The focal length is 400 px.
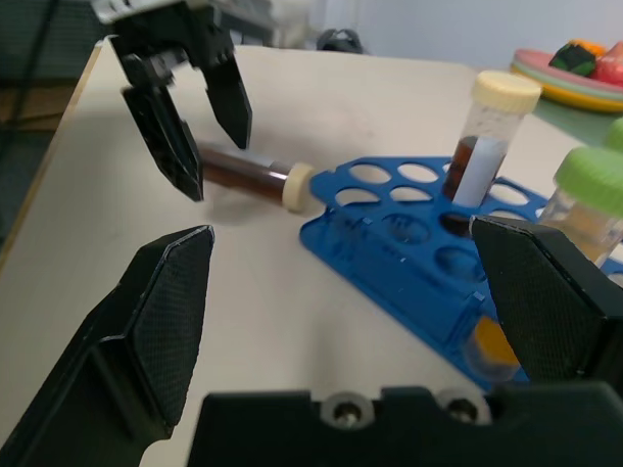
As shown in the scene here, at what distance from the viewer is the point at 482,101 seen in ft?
0.697

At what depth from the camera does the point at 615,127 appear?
18.7cm

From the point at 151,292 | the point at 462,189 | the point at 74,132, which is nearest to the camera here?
the point at 151,292

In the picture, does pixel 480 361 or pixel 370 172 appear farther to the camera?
pixel 370 172

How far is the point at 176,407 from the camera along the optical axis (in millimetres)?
74

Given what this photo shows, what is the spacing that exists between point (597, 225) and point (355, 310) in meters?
0.123

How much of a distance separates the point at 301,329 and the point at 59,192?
199mm

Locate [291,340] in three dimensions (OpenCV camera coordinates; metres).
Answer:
(-0.010, 0.055, 0.205)

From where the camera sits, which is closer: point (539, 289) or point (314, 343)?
point (539, 289)

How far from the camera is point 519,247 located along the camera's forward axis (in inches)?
3.23

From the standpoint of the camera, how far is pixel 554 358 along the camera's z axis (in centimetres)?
7.1

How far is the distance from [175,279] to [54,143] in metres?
0.324

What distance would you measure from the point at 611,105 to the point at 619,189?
55.7cm

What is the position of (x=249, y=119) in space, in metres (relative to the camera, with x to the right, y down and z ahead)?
(-0.043, -0.081, 0.284)

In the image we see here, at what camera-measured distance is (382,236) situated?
214 mm

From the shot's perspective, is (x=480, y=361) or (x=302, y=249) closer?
(x=480, y=361)

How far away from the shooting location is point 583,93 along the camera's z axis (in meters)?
0.560

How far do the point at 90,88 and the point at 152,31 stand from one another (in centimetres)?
27.6

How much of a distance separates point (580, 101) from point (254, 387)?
24.43 inches

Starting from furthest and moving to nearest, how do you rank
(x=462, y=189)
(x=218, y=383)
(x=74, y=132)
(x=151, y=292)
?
(x=74, y=132)
(x=462, y=189)
(x=218, y=383)
(x=151, y=292)

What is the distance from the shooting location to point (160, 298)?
71mm

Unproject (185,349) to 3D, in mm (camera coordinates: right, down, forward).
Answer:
(-25, 23, 80)

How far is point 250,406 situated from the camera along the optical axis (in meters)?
0.051
